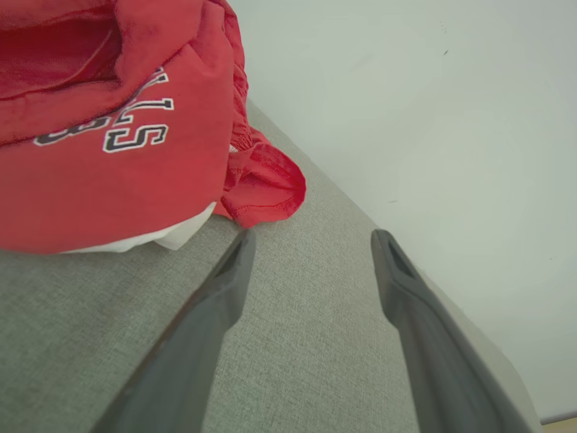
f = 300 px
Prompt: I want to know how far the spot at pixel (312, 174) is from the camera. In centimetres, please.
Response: The camera is 37.2 cm from the spot at pixel (312, 174).

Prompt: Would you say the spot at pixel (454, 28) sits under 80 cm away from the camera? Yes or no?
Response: Yes

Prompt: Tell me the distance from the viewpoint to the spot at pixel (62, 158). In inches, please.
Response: Its depth is about 4.6 in.

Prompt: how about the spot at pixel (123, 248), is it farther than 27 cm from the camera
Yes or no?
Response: No

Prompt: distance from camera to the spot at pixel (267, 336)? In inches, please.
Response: 7.6 in, roughly.

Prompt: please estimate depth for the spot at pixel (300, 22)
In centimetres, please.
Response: It's roughly 45.6 cm from the lens.

